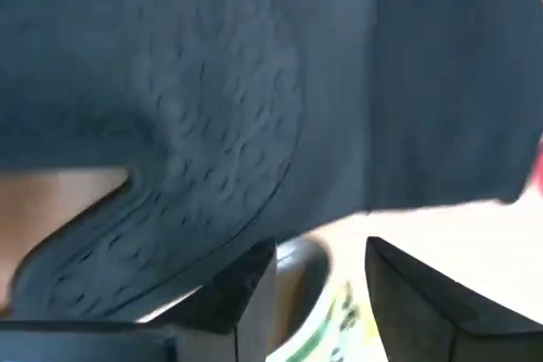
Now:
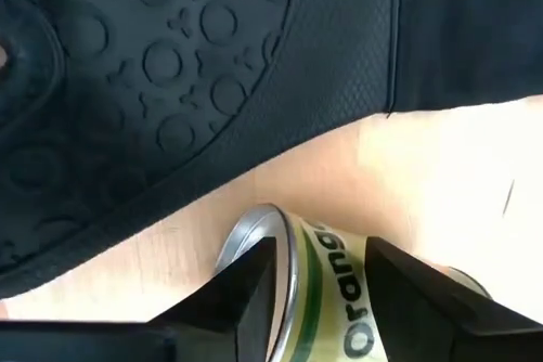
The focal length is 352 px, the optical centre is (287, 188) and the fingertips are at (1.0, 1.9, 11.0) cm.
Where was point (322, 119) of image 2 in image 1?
[320, 214]
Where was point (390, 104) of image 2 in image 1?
[368, 204]
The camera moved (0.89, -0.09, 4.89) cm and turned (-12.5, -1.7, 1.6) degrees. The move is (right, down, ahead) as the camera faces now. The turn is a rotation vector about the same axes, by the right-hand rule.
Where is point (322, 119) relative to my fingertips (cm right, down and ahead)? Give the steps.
Match in image 1: (320, 214)
Lens distortion: small
Without the rotation = (320, 214) rotated by (12.5, 1.7, -1.6) degrees = (331, 136)
Disparity in y = 136 − 119 = 17 px
Pixels from centre = 136 − 188 = -52 px
Depth = (focal length × move down − pixels from centre × move ahead) ÷ disparity = (352 × (-0.09) − (-52) × 4.89) ÷ 17 = (-31.68 − (-254.28)) ÷ 17 = 222.6 ÷ 17 = 13.1 cm
Right of the camera = (x − centre x) × depth ÷ focal length = (322 − 287) × 13.1 ÷ 352 = 1.3 cm
Down from the camera = (y − centre y) × depth ÷ focal length = (119 − 188) × 13.1 ÷ 352 = -2.6 cm
Offset = (right, down, depth) − fingertips = (1.3, -2.6, 13.1) − (1.0, 1.9, 11.0) = (0.3, -4.5, 2.1) cm
Would the fingertips close on that exact spot? no
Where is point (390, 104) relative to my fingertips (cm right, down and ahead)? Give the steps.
Match in image 1: (368, 204)
Lens distortion: small
Without the rotation = (368, 204) rotated by (12.5, 1.7, -1.6) degrees = (380, 124)
Disparity in y = 124 − 104 = 20 px
Pixels from centre = 124 − 188 = -64 px
Depth = (focal length × move down − pixels from centre × move ahead) ÷ disparity = (352 × (-0.09) − (-64) × 4.89) ÷ 20 = (-31.68 − (-312.96)) ÷ 20 = 281.28 ÷ 20 = 14.1 cm
Right of the camera = (x − centre x) × depth ÷ focal length = (390 − 287) × 14.1 ÷ 352 = 4.1 cm
Down from the camera = (y − centre y) × depth ÷ focal length = (104 − 188) × 14.1 ÷ 352 = -3.4 cm
Offset = (right, down, depth) − fingertips = (4.1, -3.4, 14.1) − (1.0, 1.9, 11.0) = (3.1, -5.3, 3.1) cm
Would the fingertips close on that exact spot? no
